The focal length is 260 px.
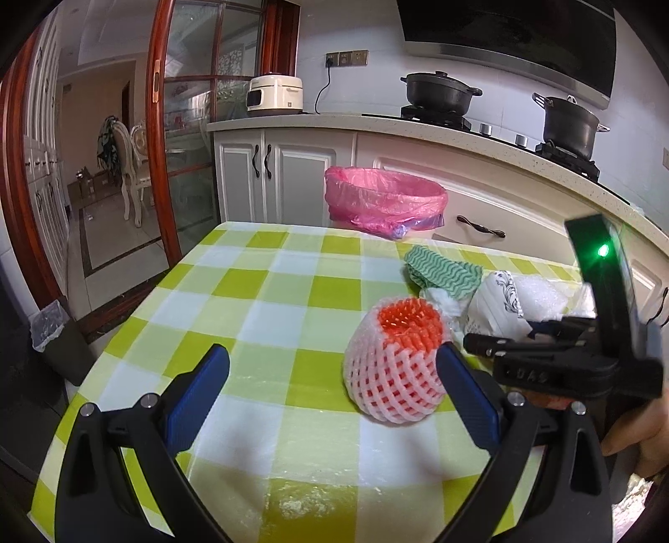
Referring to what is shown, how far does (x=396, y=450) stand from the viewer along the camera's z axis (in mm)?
144

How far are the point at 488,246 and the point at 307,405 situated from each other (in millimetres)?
574

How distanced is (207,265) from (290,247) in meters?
0.12

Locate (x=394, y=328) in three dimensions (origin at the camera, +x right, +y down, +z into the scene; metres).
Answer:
(0.039, 0.034, 0.162)

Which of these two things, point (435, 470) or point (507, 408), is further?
point (435, 470)

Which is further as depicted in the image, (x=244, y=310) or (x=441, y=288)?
(x=244, y=310)

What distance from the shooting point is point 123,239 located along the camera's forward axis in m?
1.67

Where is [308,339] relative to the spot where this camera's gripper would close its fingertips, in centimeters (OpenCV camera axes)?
(-2.2, 2.4, 9.9)

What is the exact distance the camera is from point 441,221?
0.48 meters

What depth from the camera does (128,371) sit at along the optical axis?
17.0 cm

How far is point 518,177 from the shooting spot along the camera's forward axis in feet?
1.42

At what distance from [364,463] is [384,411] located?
0.130 ft

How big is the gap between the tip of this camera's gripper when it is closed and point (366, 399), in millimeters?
59

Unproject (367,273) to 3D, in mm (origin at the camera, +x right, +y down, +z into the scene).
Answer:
(43, -2, 325)

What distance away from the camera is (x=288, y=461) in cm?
13.5

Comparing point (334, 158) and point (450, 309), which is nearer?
point (450, 309)

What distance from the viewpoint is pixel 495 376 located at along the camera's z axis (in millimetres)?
134

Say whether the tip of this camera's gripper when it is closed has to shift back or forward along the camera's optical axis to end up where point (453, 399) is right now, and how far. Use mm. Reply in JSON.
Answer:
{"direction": "back", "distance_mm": 40}

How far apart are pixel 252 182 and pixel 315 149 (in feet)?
1.16

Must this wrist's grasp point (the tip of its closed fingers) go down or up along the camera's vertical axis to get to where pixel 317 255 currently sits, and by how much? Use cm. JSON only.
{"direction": "up", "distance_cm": 6.2}

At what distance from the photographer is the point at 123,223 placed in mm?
1957

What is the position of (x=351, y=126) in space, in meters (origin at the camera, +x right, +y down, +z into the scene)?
(0.048, -0.390, 0.596)

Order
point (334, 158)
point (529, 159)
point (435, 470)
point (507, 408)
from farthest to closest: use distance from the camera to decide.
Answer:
point (334, 158) → point (529, 159) → point (435, 470) → point (507, 408)

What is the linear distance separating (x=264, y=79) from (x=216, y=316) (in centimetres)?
118.1

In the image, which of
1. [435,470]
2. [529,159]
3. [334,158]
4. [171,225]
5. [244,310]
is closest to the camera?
[435,470]

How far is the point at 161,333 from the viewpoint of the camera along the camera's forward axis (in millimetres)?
214

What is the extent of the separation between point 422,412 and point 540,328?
13.9 centimetres
